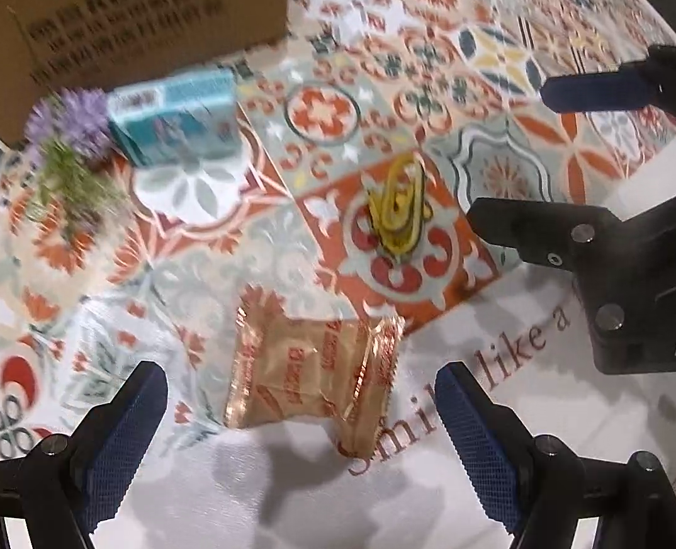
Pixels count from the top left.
<question>depth of point column 513, row 290
Answer in inches. Return JSON.</question>
<answer>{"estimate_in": 9.0}</answer>
<question>Could you estimate how far point column 606, row 271 is from the camera (inches)? Return JSON.</question>
<answer>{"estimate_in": 3.1}</answer>
<question>How far off is point column 201, row 386 from whoever took this picture (inches)? Return JSON.</question>
<answer>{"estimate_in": 7.5}</answer>
<question>From this vantage point, how far off is point column 8, row 403 (inches)? Return JSON.</question>
<answer>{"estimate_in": 6.6}</answer>
